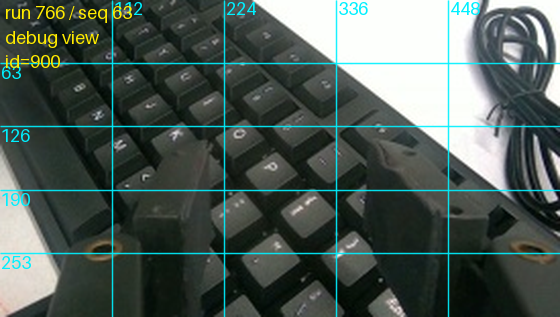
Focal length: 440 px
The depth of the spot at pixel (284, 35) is 18.8 cm.
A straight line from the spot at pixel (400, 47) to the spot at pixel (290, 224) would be 12.2 cm long.
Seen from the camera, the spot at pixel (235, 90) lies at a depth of 17.2 cm.
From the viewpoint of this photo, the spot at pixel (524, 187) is 16.4 cm away.
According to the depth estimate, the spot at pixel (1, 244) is 15.7 cm from the camera.
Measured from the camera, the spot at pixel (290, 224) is 13.8 cm away.
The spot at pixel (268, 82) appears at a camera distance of 17.3 cm.
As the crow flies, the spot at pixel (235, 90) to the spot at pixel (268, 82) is 1.3 cm.
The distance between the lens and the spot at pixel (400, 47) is 21.8 cm.
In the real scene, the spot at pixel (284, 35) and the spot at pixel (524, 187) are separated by 10.9 cm, point to point.
